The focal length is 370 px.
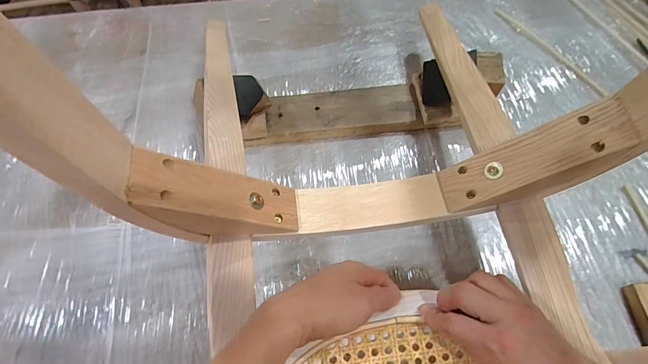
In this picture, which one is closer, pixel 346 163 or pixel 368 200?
pixel 368 200

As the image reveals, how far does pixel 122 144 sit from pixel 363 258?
34.1 cm

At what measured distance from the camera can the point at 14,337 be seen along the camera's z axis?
471 millimetres

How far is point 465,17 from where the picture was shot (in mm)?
753

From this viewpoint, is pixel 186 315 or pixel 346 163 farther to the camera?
pixel 346 163

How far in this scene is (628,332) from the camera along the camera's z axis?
472 millimetres

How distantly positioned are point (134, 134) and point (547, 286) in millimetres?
625

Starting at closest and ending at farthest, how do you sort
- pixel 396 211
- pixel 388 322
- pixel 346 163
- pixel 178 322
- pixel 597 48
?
pixel 388 322
pixel 396 211
pixel 178 322
pixel 346 163
pixel 597 48

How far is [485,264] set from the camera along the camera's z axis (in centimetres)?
51.0

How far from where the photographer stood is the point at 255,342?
29.0 centimetres

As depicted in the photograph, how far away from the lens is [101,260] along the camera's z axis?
517 millimetres

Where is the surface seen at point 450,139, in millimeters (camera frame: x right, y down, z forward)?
(211, -71, 613)

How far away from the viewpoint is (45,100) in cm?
21.2

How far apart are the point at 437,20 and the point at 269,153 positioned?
354mm

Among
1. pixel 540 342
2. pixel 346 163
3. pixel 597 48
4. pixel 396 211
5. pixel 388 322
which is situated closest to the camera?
pixel 540 342

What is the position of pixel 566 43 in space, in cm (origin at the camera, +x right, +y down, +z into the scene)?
(47.2, -27.0, 71.5)

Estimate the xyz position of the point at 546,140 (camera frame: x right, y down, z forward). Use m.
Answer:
(0.222, -0.042, 0.365)

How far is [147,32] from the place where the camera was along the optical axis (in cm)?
73.6

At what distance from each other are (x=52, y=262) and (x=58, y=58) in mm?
413

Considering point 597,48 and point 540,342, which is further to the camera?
point 597,48

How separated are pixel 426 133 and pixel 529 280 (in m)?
0.31

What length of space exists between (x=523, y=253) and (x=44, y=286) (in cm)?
60.9

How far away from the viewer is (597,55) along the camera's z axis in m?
0.69
